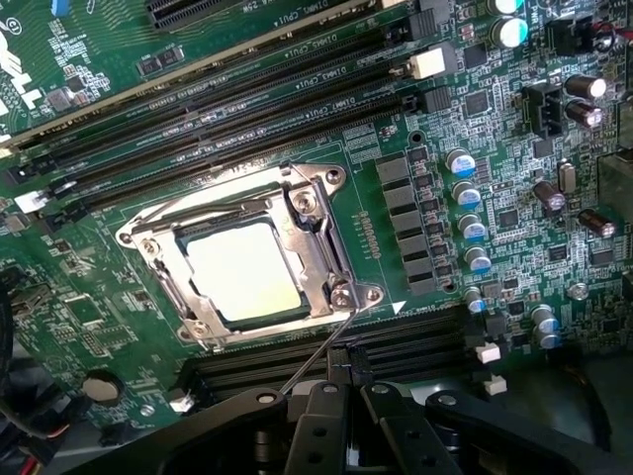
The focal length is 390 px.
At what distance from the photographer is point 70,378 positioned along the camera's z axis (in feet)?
0.72

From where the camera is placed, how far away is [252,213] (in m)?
0.15

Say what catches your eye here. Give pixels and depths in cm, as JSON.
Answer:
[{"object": "cpu", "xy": [241, 269], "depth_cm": 16.2}, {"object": "green motherboard", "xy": [88, 317], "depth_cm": 19.5}]

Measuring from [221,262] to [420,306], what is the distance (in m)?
0.09

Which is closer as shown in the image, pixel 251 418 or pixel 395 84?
pixel 251 418

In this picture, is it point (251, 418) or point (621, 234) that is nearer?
point (251, 418)

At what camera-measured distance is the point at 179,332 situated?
0.632ft

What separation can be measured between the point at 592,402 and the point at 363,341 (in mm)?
97

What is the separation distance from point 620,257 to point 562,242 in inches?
0.98

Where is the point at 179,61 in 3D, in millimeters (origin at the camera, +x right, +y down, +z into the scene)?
(-47, -62, 132)

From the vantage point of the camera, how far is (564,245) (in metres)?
0.15

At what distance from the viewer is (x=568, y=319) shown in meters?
0.17

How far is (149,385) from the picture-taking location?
0.22m

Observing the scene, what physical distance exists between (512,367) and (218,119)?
0.567 feet

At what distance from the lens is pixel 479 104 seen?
0.13m

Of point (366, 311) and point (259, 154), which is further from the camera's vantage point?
point (366, 311)

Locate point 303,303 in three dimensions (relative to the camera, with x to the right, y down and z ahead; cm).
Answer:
(-0.6, 2.7, 17.2)

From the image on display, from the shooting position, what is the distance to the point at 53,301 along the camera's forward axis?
192 mm
